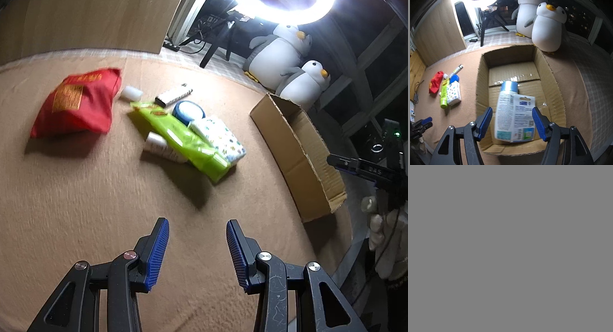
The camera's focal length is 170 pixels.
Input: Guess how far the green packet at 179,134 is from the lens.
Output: about 213 mm
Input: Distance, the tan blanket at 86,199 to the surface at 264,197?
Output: about 256 mm
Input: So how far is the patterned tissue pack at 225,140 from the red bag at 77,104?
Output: about 200 mm
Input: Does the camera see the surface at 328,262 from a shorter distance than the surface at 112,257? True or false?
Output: false
